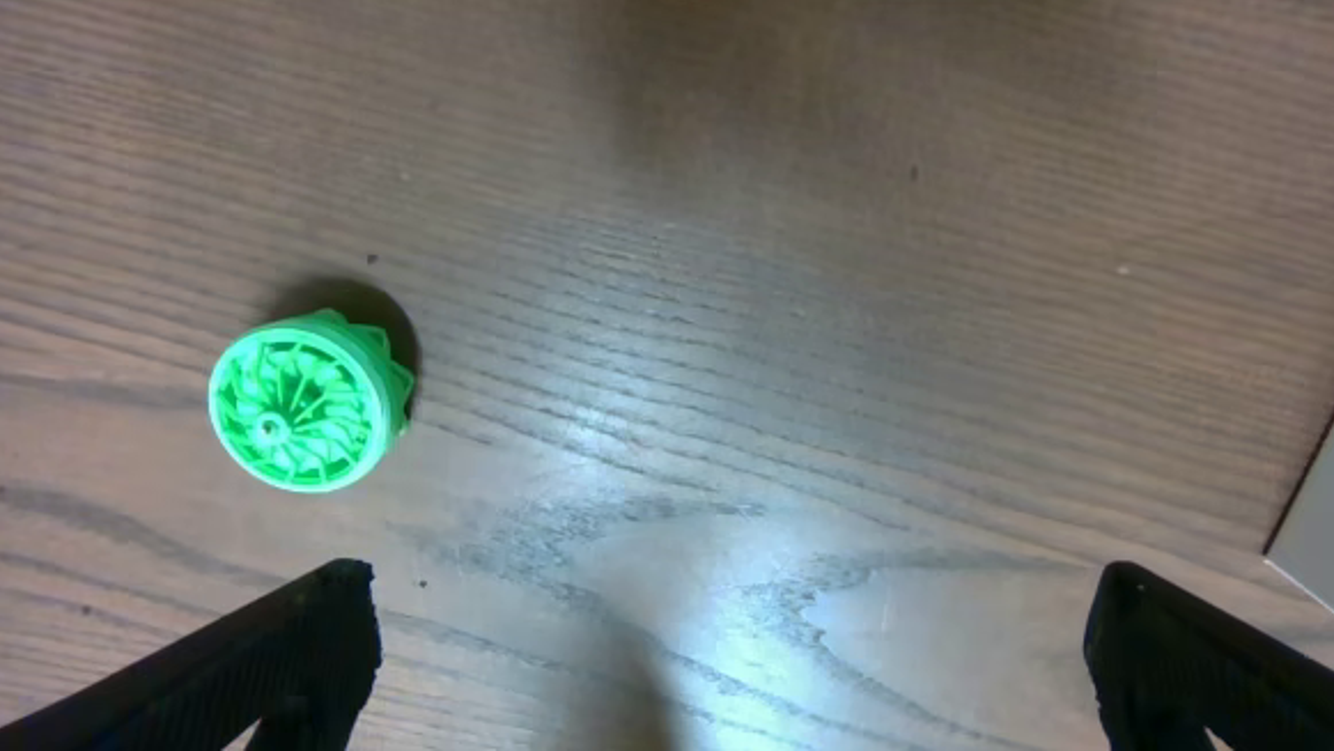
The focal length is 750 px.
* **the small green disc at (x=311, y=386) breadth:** 5.5 cm
